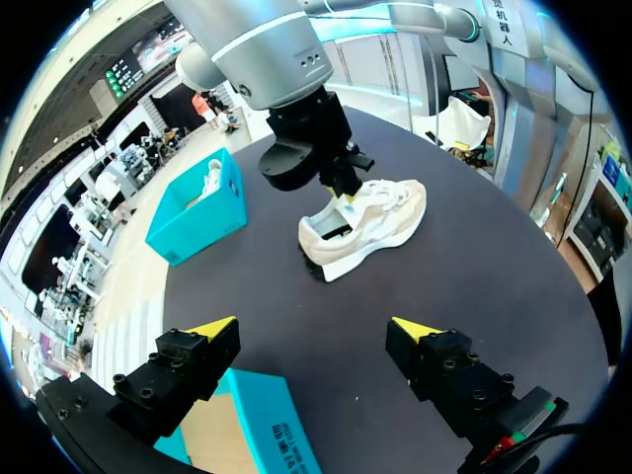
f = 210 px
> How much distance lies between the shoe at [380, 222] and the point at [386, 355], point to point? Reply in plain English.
About 0.22 meters.
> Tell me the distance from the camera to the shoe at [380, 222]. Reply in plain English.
Depth: 0.34 meters.
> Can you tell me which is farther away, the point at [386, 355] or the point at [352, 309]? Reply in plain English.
Looks like the point at [352, 309].
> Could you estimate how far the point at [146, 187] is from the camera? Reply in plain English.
Approximately 4.84 meters.
